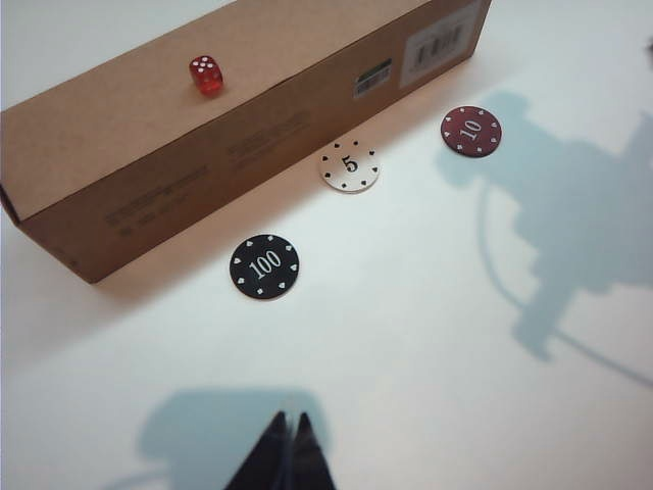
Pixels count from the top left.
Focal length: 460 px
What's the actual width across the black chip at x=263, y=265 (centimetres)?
roughly 3.9 centimetres
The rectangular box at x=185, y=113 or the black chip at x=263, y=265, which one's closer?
the rectangular box
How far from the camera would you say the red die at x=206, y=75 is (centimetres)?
roughly 21.7 centimetres
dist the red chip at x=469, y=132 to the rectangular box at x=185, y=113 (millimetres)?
roughly 177 millimetres
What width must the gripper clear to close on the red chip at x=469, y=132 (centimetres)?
roughly 3.9 centimetres
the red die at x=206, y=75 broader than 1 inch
no
